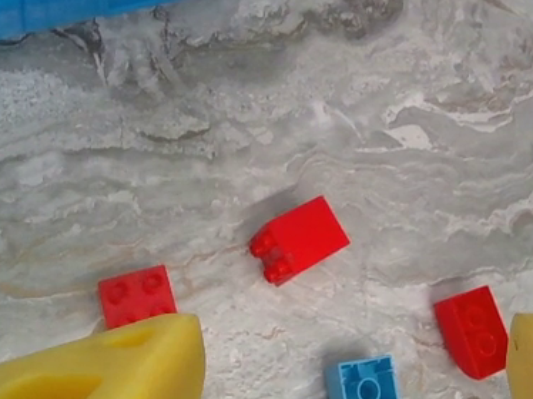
Input: If the arm must approach the red square brick at (137, 294) from the side without crossing over the red sloped brick at (297, 238) in the image, should it come from the right or left?
Output: left
Input: Is the strip of image to the left of the red square brick at (137, 294) narrower than the strip to its right?
Output: yes
